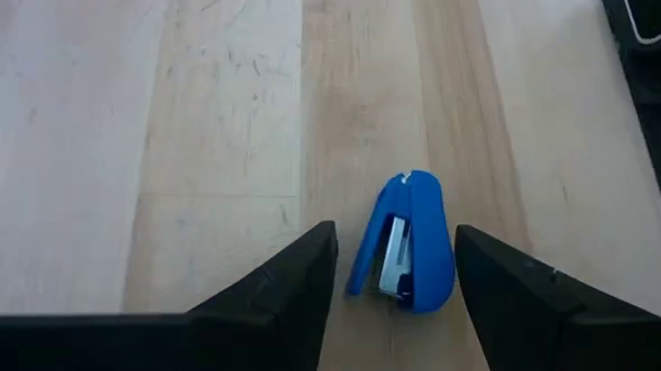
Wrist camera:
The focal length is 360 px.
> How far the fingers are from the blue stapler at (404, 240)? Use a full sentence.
The gap between the jaw tips and the blue stapler at (404, 240) is about 0.4 cm.
